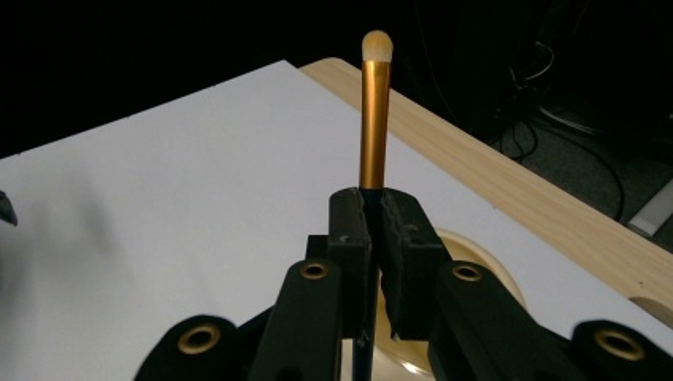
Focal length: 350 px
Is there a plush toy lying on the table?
No, there isn't.
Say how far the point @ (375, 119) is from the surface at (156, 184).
358 millimetres
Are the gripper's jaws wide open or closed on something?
They are closed around the handle of a brush.
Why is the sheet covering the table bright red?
The sheet on the table isn't red; it is white or pale grey.
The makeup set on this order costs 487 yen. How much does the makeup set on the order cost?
The makeup set costs 487 yen.
